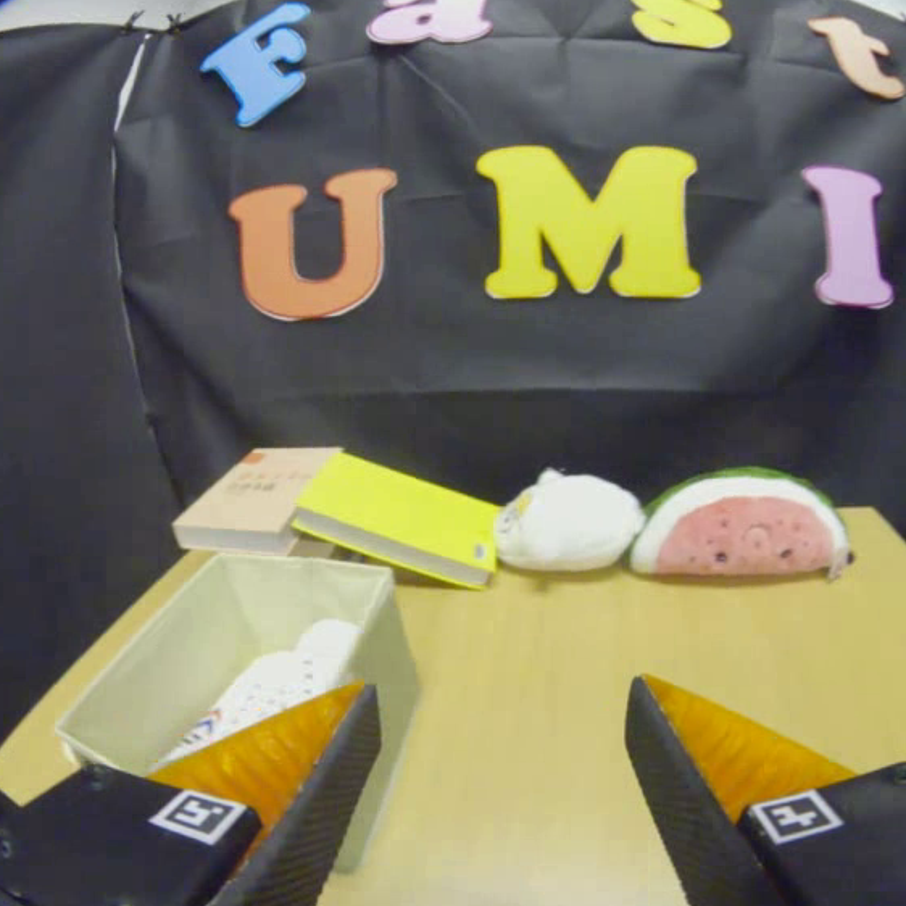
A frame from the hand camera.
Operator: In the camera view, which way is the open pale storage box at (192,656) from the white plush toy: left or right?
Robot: Left.
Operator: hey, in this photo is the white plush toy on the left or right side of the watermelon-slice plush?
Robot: Left.
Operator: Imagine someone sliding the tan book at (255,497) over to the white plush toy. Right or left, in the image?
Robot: Right.
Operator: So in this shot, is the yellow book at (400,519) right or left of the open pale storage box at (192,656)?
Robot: Right.
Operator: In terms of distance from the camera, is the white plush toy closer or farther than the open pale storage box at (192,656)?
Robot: Farther.
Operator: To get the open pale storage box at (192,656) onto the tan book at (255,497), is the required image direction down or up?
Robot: Up.
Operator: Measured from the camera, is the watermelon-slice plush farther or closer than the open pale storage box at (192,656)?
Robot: Farther.
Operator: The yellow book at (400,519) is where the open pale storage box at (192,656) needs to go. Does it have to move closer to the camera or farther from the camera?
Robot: Farther.
